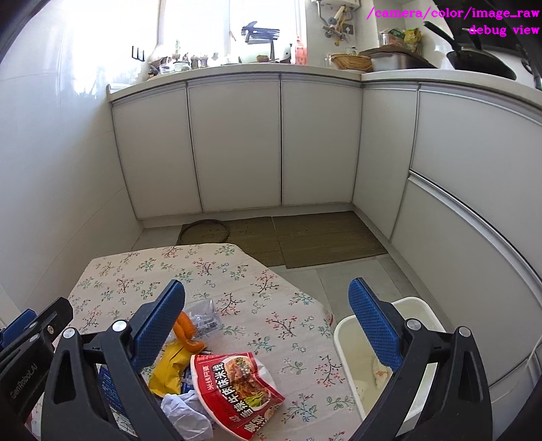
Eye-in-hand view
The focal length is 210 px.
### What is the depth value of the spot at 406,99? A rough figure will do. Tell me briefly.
It's roughly 51 cm from the lens.

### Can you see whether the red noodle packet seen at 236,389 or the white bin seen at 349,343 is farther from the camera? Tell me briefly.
The white bin is deeper.

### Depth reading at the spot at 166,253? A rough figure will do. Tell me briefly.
It's roughly 47 cm from the lens.

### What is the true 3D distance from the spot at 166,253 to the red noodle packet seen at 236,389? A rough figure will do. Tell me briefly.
Roughly 37 cm in a straight line.

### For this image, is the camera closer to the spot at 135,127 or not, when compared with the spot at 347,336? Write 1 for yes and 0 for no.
0

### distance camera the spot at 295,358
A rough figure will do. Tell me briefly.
That's 27 cm.

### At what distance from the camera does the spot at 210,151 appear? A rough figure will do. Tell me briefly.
It's roughly 86 cm from the lens.

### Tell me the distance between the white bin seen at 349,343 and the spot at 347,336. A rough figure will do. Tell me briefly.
approx 5 cm

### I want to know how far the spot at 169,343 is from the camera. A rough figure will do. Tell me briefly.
Around 27 cm.

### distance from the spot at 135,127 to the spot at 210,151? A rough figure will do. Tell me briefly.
That's roughly 39 cm.

